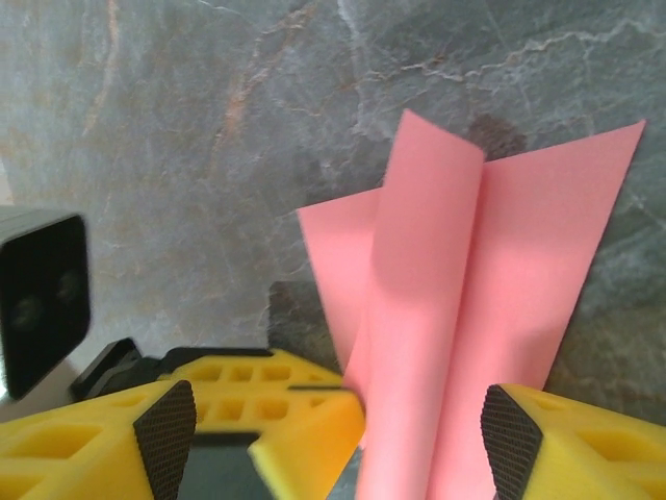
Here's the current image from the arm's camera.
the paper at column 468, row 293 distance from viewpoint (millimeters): 100
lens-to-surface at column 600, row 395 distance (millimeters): 86
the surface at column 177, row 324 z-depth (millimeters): 239
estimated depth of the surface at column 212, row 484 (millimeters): 108
